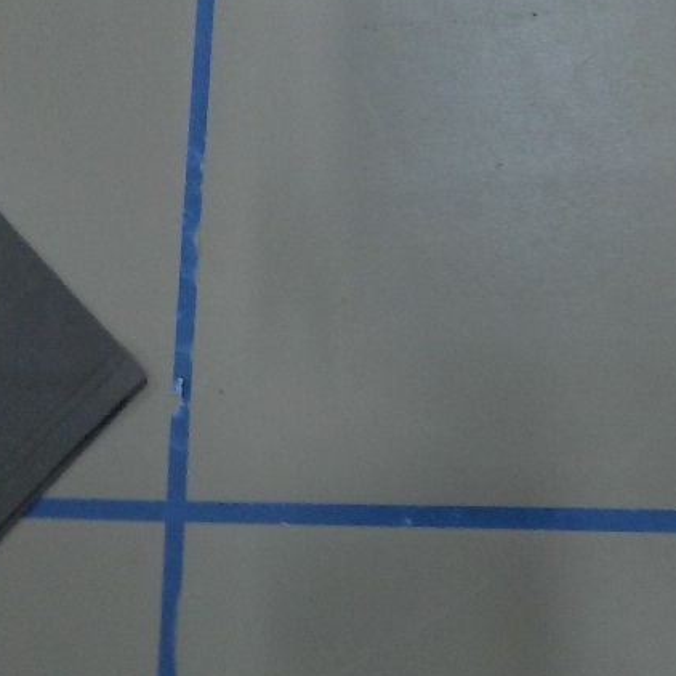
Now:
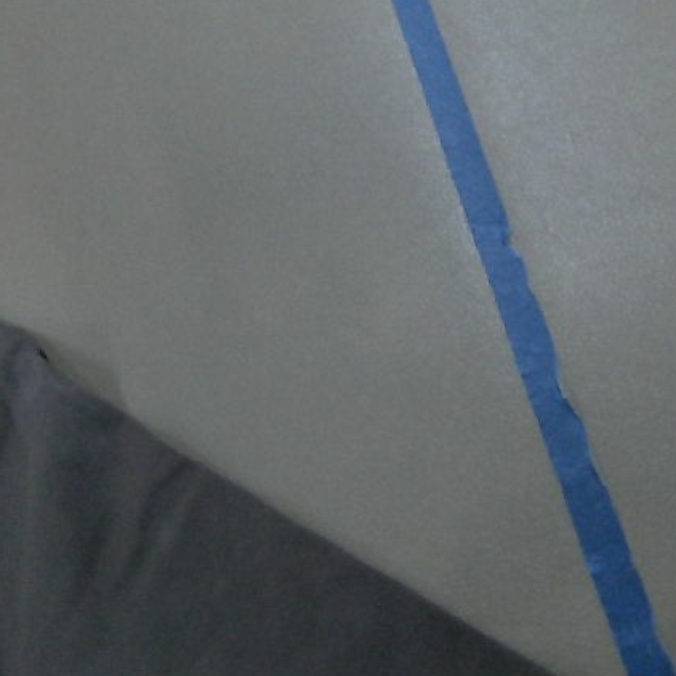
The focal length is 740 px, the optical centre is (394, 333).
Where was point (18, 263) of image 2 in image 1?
out of view
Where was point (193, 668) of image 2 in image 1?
out of view
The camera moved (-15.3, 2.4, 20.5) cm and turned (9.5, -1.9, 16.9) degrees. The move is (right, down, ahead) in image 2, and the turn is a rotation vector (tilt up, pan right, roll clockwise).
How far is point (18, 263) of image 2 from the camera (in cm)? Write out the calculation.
Match in image 1: out of view, so can't triangulate
Estimated depth ~ 22.7 cm
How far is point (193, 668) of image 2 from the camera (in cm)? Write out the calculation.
Match in image 1: out of view, so can't triangulate
Estimated depth ~ 18.2 cm
